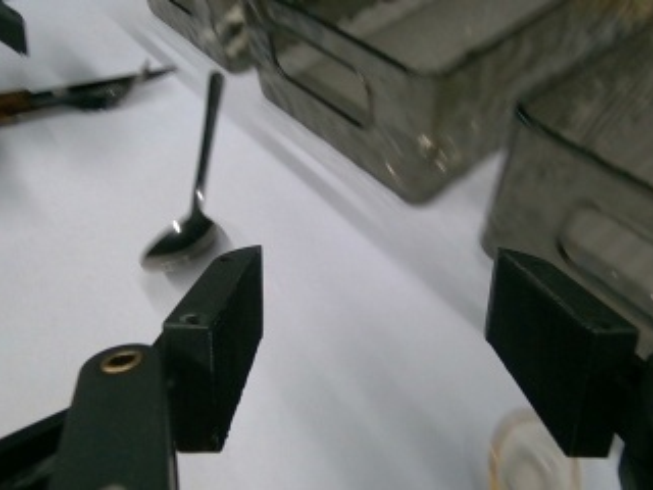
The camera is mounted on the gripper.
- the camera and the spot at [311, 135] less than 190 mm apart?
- nope
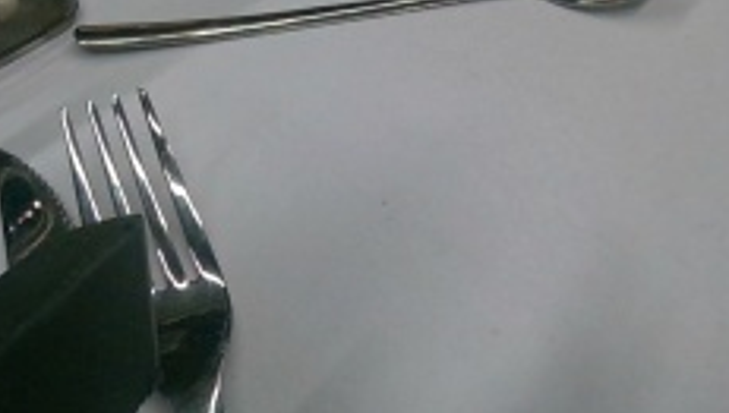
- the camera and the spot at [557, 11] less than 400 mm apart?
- yep
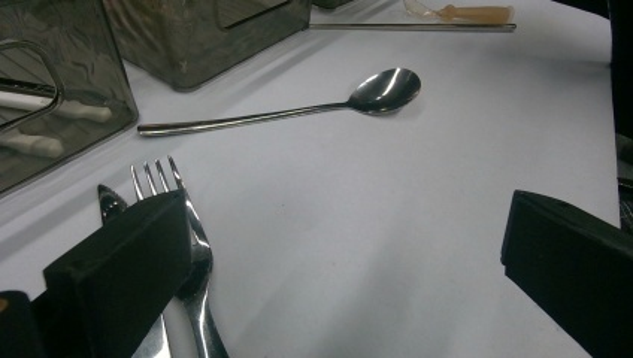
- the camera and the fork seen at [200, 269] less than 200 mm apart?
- yep
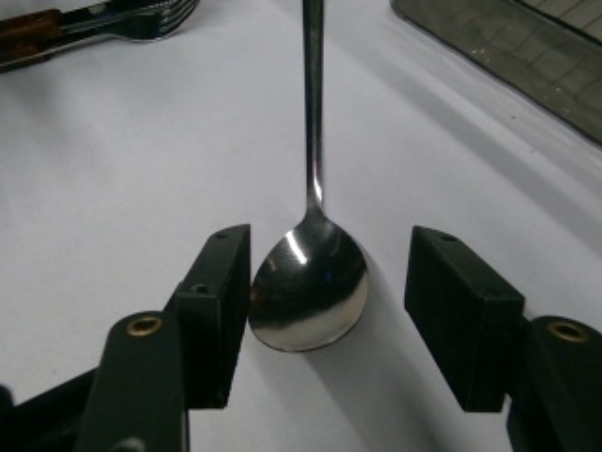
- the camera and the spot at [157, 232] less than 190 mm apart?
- yep
